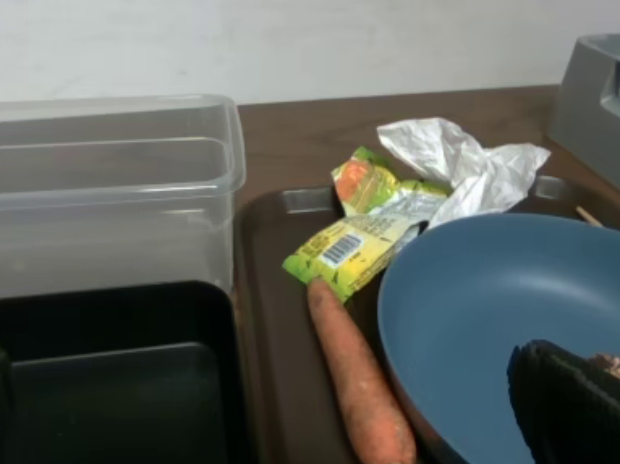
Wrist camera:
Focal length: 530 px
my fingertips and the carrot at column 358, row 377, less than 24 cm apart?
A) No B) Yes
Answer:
B
